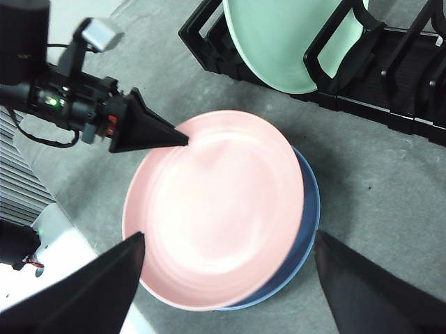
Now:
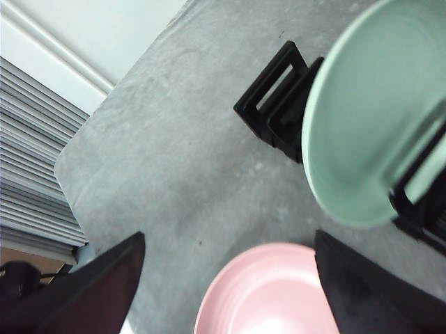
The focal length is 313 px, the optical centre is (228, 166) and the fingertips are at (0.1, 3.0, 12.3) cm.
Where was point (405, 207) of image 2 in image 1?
[321, 77]
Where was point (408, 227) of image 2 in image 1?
[327, 100]
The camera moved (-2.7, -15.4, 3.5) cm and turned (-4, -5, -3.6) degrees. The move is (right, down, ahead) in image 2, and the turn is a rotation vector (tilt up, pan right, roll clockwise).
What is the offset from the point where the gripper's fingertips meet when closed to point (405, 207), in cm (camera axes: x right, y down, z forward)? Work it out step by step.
In image 1: (321, 77)
Lens distortion: small
With the camera's turn undone = (321, 77) rotated by (4, 5, 3.6) degrees = (361, 57)
Shift in y = 57 − 207 = -150 px
Pixels from centre = 57 − 166 = -109 px
Depth = (focal length × move down − pixels from centre × move ahead) / shift = (313 × (-15.4) − (-109) × 3.5) / (-150) = (-4820.2 − (-381.5)) / (-150) = -4438.7 / (-150) = 29.6 cm
Right of the camera ≈ 16.5 cm
Down from the camera ≈ 3.9 cm
From the fingertips = (right, down, depth) − fingertips = (16.5, 3.9, 29.6) − (0.1, 3.0, 12.3) = (16.4, 0.9, 17.3) cm
Between the fingers? no
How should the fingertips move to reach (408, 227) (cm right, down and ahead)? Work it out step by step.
In image 1: (327, 100)
Lens distortion: small
With the camera's turn undone = (327, 100) rotated by (4, 5, 3.6) degrees = (365, 82)
Shift in y = 82 − 227 = -145 px
Pixels from centre = 82 − 166 = -84 px
Depth = (focal length × move down − pixels from centre × move ahead) / shift = (313 × (-15.4) − (-84) × 3.5) / (-145) = (-4820.2 − (-294)) / (-145) = -4526.2 / (-145) = 31.2 cm
Right of the camera ≈ 17.7 cm
Down from the camera ≈ 6.1 cm
From the fingertips = (right, down, depth) − fingertips = (17.7, 6.1, 31.2) − (0.1, 3.0, 12.3) = (17.6, 3.1, 18.9) cm
Between the fingers? no
